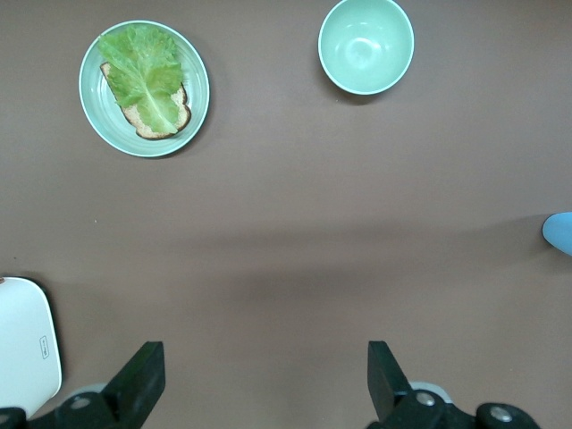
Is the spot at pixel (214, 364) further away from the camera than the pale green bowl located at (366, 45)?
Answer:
Yes.
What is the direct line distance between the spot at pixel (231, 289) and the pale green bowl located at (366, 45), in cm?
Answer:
approx 44.8 cm
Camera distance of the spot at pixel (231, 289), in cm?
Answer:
60.2 cm from the camera.
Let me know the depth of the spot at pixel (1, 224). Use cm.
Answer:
About 58.7 cm from the camera.
